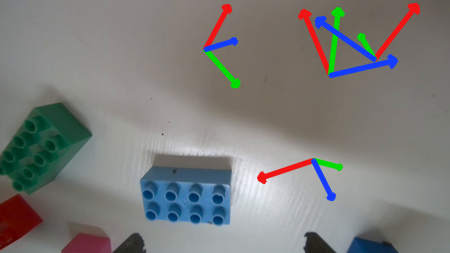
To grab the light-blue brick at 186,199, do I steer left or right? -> left
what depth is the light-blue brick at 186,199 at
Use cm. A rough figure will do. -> 13 cm
